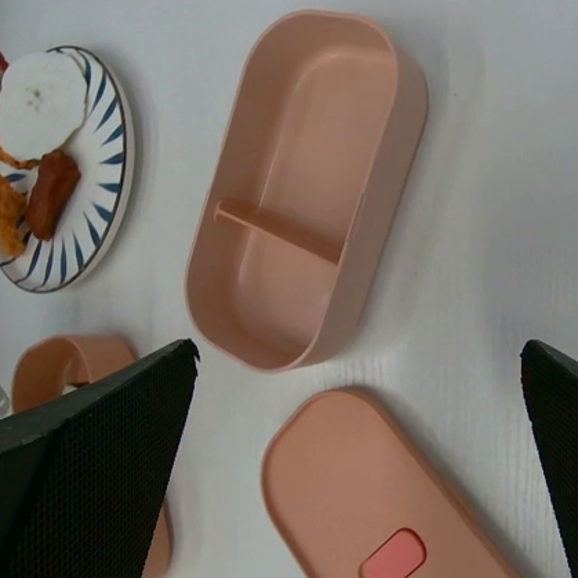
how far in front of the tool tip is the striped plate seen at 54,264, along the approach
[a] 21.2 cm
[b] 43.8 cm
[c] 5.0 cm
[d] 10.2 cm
a
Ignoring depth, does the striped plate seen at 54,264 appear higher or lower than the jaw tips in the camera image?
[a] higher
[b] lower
a
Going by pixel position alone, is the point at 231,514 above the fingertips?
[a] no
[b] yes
a
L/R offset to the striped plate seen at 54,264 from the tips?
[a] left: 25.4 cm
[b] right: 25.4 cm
a
